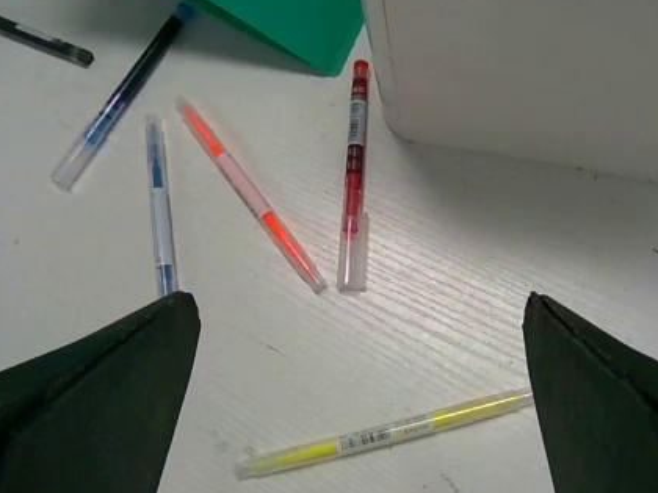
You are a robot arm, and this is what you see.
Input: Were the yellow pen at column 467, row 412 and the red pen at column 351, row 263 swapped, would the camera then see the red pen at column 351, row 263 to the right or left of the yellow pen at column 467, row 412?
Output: Right
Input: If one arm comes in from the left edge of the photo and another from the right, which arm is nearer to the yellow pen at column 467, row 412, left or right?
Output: Right
